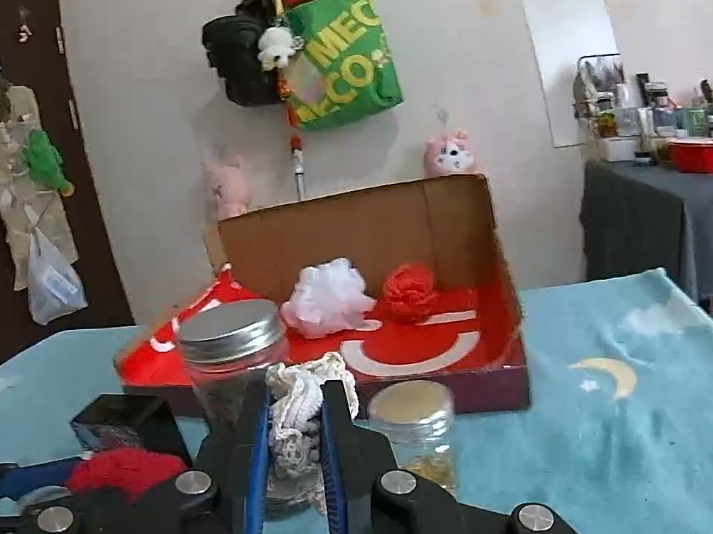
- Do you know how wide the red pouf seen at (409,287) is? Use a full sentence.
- A gripper closing on the red pouf seen at (409,287) needs an opening of about 6.0 cm.
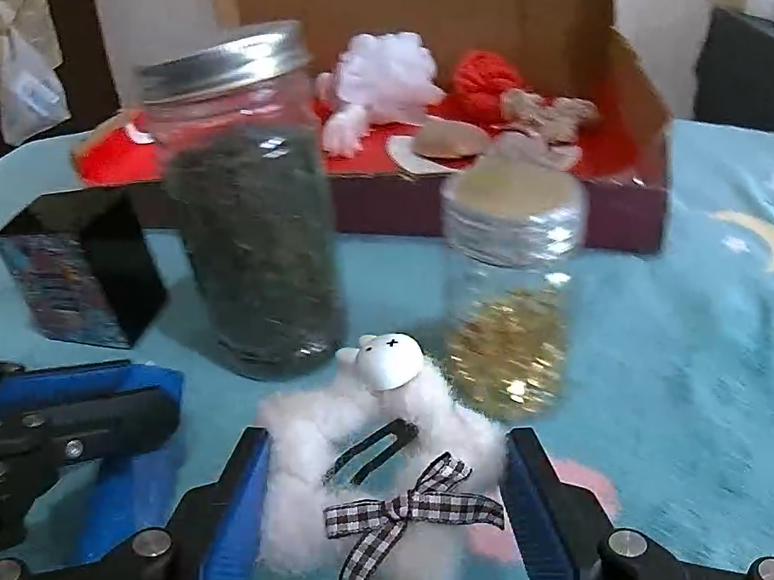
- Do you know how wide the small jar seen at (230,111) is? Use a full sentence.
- A gripper closing on the small jar seen at (230,111) needs an opening of about 5.4 cm.
